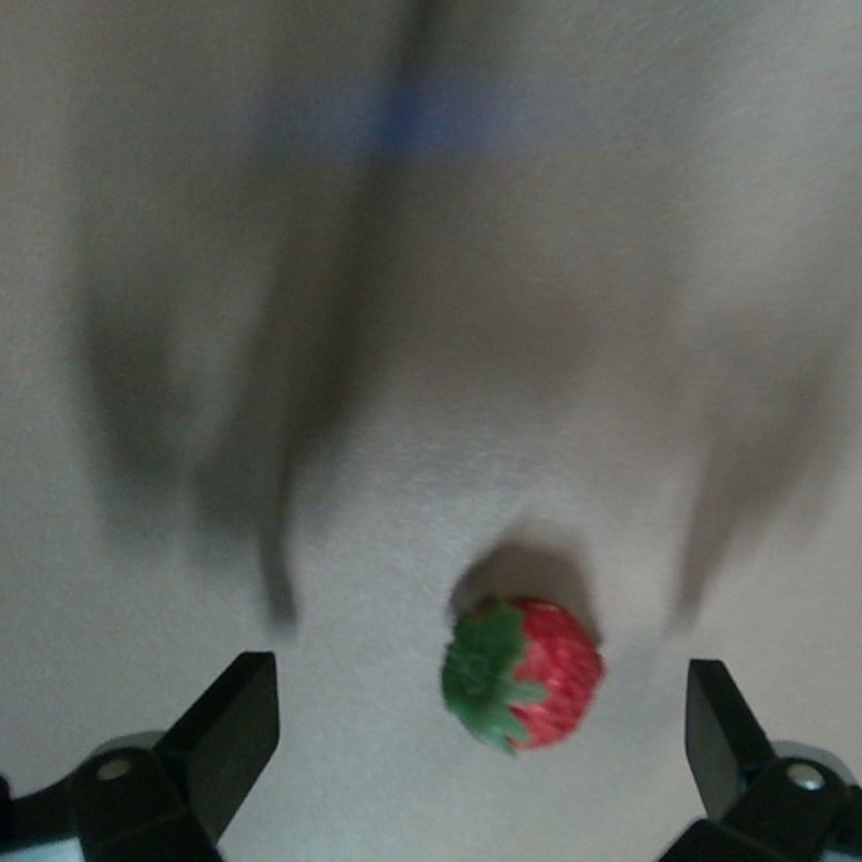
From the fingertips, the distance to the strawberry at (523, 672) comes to 27 mm.
